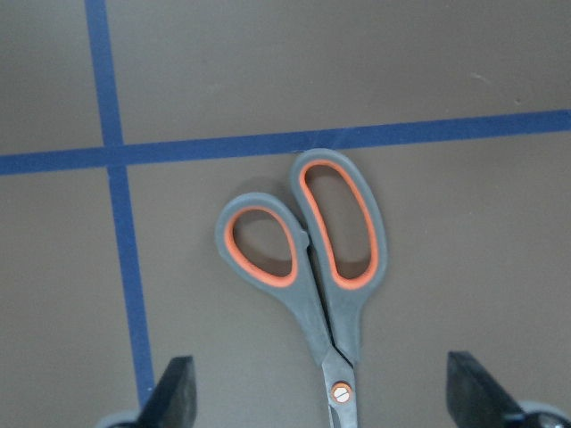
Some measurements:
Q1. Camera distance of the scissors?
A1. About 8.1 inches

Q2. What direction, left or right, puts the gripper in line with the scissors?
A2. Right

